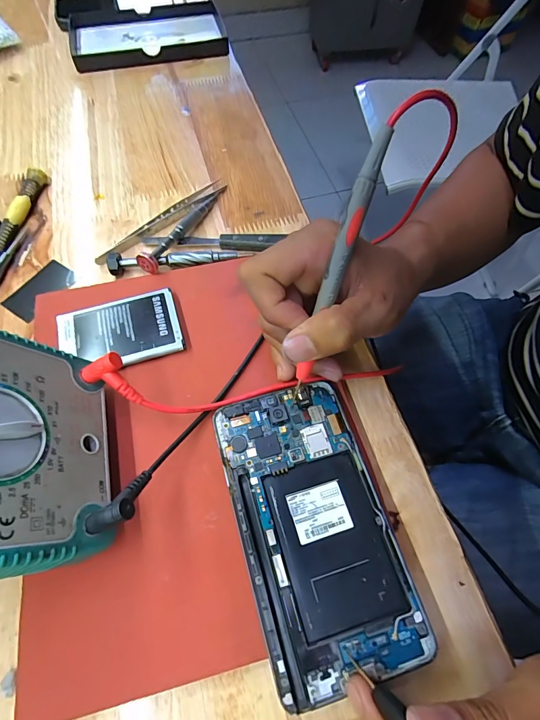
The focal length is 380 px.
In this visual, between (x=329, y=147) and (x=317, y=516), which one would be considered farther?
(x=329, y=147)

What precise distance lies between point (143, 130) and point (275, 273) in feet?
0.974

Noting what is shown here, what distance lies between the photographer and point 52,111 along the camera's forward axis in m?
0.393

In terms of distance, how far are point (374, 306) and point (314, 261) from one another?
0.039 meters

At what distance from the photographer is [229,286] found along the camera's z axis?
28.2cm

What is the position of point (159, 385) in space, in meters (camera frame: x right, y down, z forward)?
(-0.072, 0.016, 0.244)

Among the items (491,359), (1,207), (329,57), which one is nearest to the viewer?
(1,207)

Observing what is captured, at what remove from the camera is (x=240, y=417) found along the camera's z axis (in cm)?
22.8

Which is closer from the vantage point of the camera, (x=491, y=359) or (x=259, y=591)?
(x=259, y=591)

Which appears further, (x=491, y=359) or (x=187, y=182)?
(x=491, y=359)

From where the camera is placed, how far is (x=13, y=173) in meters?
0.348

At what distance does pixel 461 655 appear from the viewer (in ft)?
0.609

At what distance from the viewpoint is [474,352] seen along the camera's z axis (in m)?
0.433

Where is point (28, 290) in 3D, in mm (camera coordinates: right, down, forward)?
(-184, -53, 286)

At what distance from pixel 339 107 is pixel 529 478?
6.250 feet

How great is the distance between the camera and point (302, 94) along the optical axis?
5.866 feet

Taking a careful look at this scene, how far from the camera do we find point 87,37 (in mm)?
475

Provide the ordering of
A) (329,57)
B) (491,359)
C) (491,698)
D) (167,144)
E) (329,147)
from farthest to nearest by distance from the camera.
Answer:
(329,57) → (329,147) → (491,359) → (167,144) → (491,698)

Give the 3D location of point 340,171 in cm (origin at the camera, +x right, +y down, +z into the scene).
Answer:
(29.4, -78.4, 156.9)

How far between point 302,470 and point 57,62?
539mm

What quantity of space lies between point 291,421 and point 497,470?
0.980 ft

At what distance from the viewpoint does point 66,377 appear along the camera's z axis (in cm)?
20.1

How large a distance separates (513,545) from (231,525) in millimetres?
259
